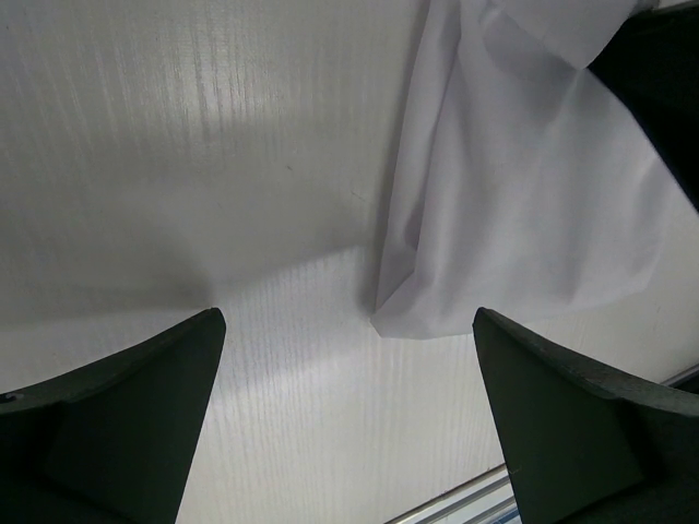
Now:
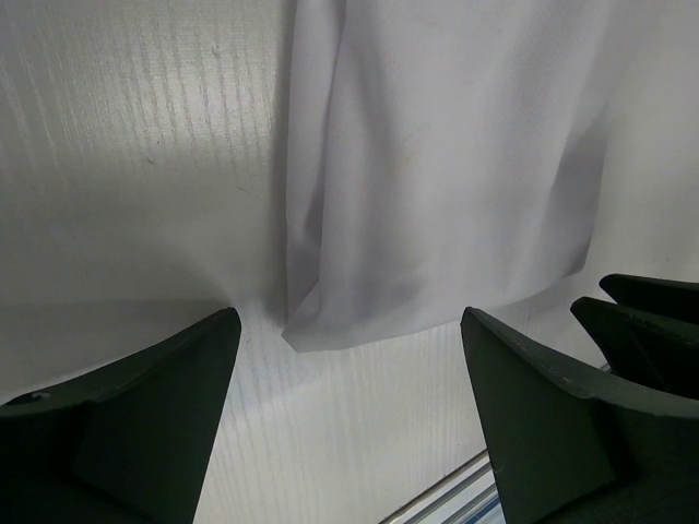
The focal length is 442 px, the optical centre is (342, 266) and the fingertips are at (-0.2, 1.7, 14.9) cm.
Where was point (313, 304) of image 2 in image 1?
[404, 297]
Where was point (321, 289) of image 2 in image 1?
[414, 285]
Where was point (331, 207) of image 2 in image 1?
[429, 216]
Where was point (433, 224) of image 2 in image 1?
[514, 237]
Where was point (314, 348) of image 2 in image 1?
[397, 336]
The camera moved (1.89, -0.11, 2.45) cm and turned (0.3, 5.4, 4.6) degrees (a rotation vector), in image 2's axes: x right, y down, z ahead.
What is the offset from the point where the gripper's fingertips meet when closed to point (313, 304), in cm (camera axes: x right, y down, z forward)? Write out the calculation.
Match in image 1: (404, 297)
Lens distortion: small
With the camera's turn undone = (404, 297) rotated by (-0.3, -5.4, -4.6) degrees = (364, 296)
Parallax in x = 364 - 313 = 51 px
Pixels from centre = 364 - 342 = 22 px
Depth = (focal length * move right - pixels from centre * move ahead) / parallax = (442 * 1.89 - 22 * 2.45) / 51 = (835.38 - 53.9) / 51 = 781.48 / 51 = 15.3 cm
Right of the camera = (x - centre x) * depth / focal length = (313 - 342) * 15.3 / 442 = -1.0 cm
Down from the camera = (y - centre y) * depth / focal length = (304 - 266) * 15.3 / 442 = 1.3 cm
From the fingertips = (right, down, depth) - fingertips = (-1.0, 1.3, 15.3) - (-0.2, 1.7, 14.9) = (-0.8, -0.4, 0.4) cm
Between the fingers? maybe
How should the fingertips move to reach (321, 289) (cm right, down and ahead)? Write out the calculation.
Match in image 1: (414, 285)
Lens distortion: small
With the camera's turn undone = (414, 285) rotated by (-0.3, -5.4, -4.6) degrees = (373, 283)
Parallax in x = 373 - 321 = 52 px
Pixels from centre = 373 - 342 = 31 px
Depth = (focal length * move right - pixels from centre * move ahead) / parallax = (442 * 1.89 - 31 * 2.45) / 52 = (835.38 - 75.95) / 52 = 759.43 / 52 = 14.6 cm
Right of the camera = (x - centre x) * depth / focal length = (321 - 342) * 14.6 / 442 = -0.7 cm
Down from the camera = (y - centre y) * depth / focal length = (289 - 266) * 14.6 / 442 = 0.8 cm
From the fingertips = (right, down, depth) - fingertips = (-0.7, 0.8, 14.6) - (-0.2, 1.7, 14.9) = (-0.5, -0.9, -0.3) cm
Between the fingers? maybe
